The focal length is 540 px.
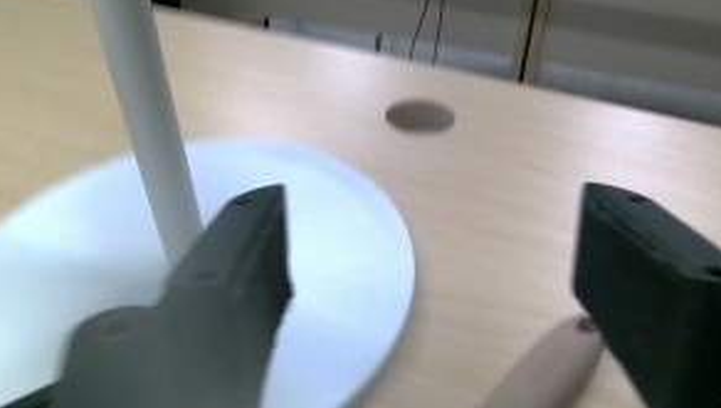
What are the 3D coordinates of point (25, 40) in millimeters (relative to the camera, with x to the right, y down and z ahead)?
(-300, -147, 489)

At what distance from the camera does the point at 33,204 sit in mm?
286

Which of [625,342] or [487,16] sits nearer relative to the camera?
[625,342]

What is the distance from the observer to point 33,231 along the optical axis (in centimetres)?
27.1

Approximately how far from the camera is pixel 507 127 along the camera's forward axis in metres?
0.367

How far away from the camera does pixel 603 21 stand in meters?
1.281

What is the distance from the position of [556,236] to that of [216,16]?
1715 mm

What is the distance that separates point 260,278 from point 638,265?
2.16 inches

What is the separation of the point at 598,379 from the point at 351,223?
0.130m

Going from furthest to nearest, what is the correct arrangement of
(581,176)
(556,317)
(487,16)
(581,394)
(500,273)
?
1. (487,16)
2. (581,176)
3. (500,273)
4. (556,317)
5. (581,394)

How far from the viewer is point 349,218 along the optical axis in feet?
0.899

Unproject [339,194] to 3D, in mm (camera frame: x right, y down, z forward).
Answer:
(-11, -5, 290)

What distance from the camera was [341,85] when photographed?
1.367 feet

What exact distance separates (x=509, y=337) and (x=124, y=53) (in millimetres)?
186

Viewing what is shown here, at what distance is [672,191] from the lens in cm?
30.9

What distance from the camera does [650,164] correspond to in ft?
1.089

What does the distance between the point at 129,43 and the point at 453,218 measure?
7.12 inches

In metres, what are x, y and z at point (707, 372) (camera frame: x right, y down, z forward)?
(0.046, 0.022, 0.069)

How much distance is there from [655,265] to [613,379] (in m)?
0.165

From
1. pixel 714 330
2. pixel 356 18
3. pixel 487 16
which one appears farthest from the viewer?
pixel 356 18

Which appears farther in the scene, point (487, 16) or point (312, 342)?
point (487, 16)

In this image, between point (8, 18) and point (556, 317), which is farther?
point (8, 18)

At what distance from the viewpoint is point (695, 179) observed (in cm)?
31.9
